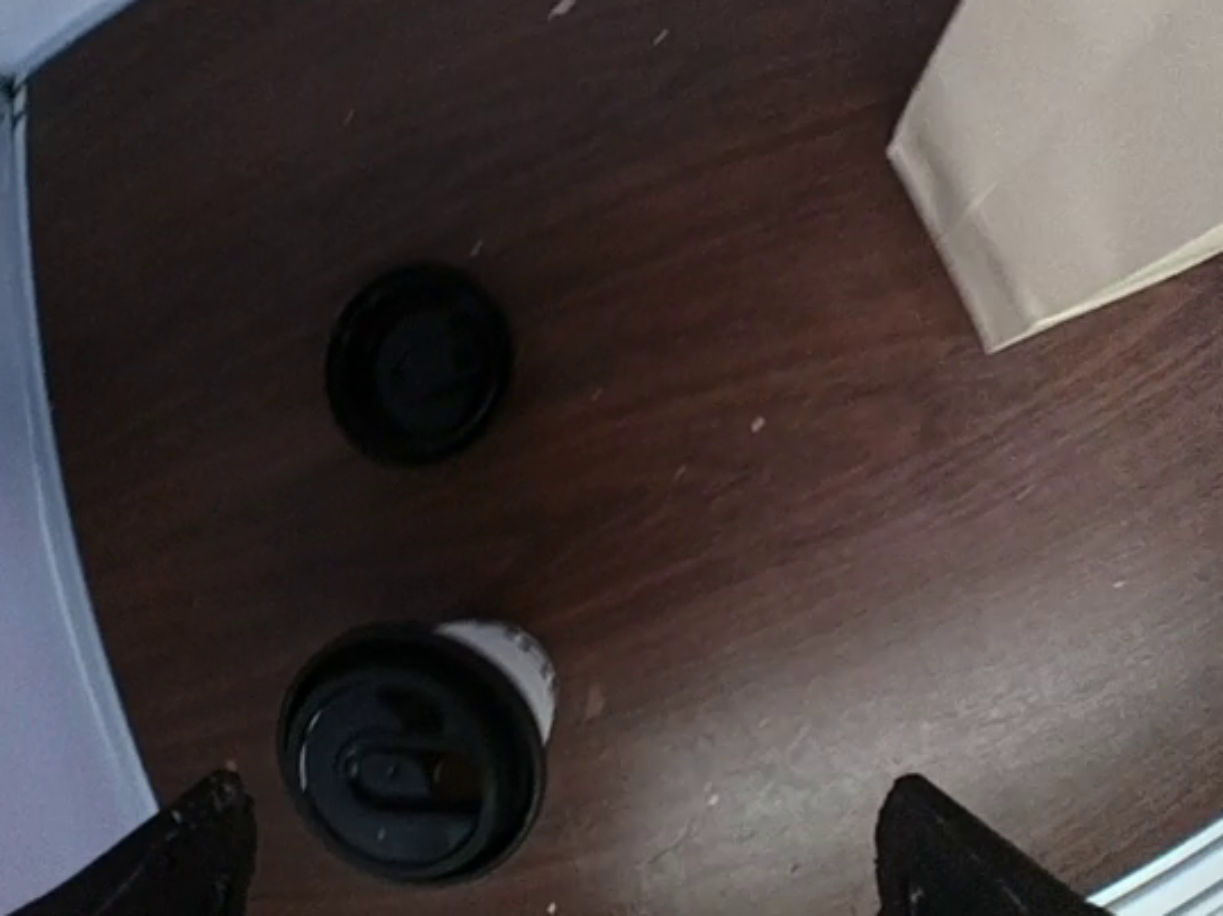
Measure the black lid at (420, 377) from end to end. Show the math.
True size ≈ 8.7 cm
Edges: (420, 267), (420, 462)
Size in the image = 462 - 267 = 195 px
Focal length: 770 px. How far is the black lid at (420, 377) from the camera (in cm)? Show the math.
Depth = focal length · true size / size in the image = 770 · 8.7 / 195 = 34.4 cm
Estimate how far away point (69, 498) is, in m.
0.385
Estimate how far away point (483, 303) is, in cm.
32.3
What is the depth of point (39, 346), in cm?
40.0
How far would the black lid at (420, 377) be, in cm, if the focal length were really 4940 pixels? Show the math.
Depth = focal length · true size / size in the image = 4940 · 8.7 / 195 = 220.4 cm
